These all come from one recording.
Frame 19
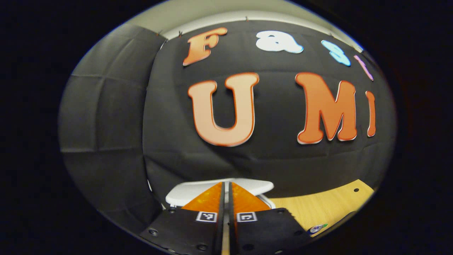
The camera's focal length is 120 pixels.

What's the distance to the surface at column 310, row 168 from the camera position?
39.7 cm
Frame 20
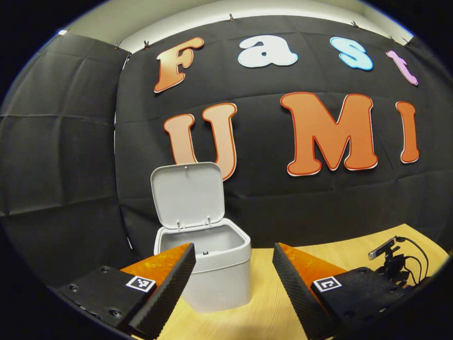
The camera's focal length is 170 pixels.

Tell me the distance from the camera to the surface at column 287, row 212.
61.0 cm
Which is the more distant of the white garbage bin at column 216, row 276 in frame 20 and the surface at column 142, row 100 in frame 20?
the surface at column 142, row 100 in frame 20
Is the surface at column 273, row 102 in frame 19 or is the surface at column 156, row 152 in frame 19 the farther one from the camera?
the surface at column 156, row 152 in frame 19
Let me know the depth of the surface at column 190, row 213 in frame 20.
48.1 cm
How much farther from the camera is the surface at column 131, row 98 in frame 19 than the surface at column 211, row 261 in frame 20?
17.4 cm
